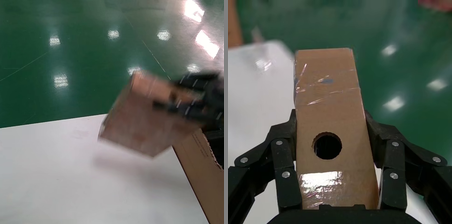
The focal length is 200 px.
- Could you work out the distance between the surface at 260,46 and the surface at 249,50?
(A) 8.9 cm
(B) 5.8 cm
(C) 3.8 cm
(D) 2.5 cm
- B
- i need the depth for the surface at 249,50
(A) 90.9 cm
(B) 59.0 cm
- A
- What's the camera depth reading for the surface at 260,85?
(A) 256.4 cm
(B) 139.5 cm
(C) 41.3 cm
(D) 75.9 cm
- D
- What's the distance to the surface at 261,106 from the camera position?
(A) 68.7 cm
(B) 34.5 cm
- A
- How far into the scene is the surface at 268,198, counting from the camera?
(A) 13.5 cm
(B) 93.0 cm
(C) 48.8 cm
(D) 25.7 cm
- C
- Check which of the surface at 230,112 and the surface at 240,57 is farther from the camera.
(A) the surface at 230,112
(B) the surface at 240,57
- B
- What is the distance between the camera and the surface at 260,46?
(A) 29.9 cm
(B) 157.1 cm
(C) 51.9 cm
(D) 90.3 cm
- D
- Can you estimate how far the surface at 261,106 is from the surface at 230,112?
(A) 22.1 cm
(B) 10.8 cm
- B
